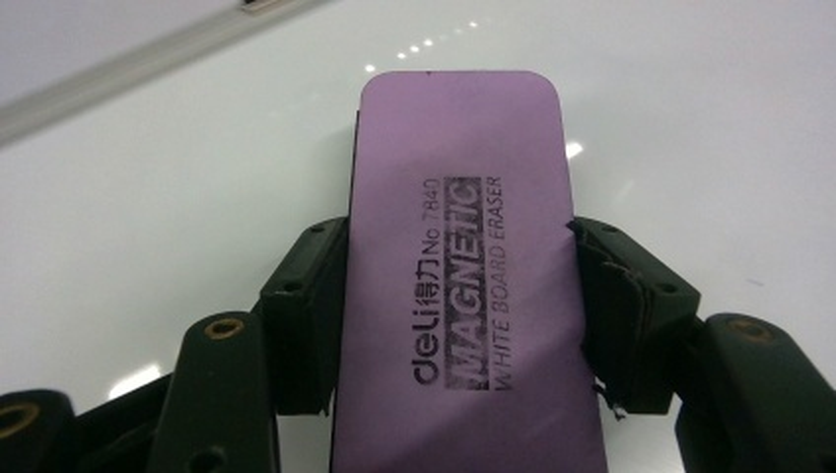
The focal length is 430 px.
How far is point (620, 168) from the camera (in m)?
0.131
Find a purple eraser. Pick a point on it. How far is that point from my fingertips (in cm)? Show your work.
Where the fingertips would meet: pixel (454, 265), depth ≈ 11.4 cm
Purple eraser: pixel (466, 397), depth ≈ 7.6 cm
Forward = object depth − fingertip depth = 7.6 − 11.4 = -3.8 cm
Right of the fingertips ≈ -0.1 cm
Down from the fingertips ≈ 2.1 cm
Straight-line distance = √(forward² + right² + down²) = √((-3.8)² + (-0.1)² + 2.1²) = 4.3 cm
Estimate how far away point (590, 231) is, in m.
0.084
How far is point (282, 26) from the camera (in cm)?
15.9
